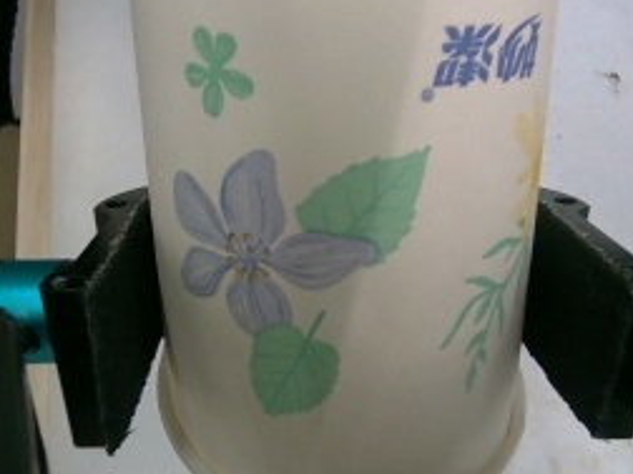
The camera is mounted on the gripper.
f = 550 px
Operator: In this picture, how far from the camera is the floral paper cup @ (337,224)? No need to be exact.
Robot: around 3 inches
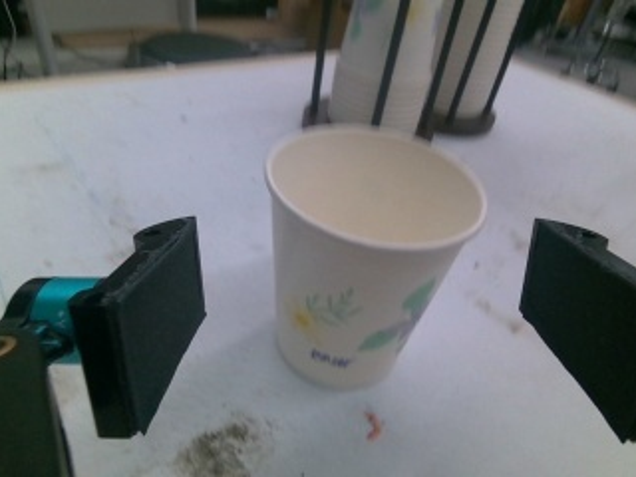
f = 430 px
Operator: In this picture, how far from the camera is the cup @ (374,261)? No need to be exact.
Robot: around 5 inches
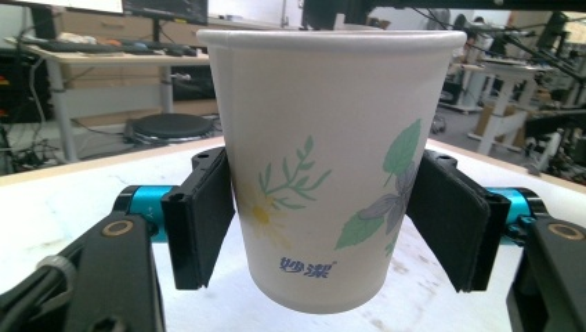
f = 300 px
Operator: In this picture, how far from the camera is pixel (115,35)? No need to be exact.
Robot: around 74 inches
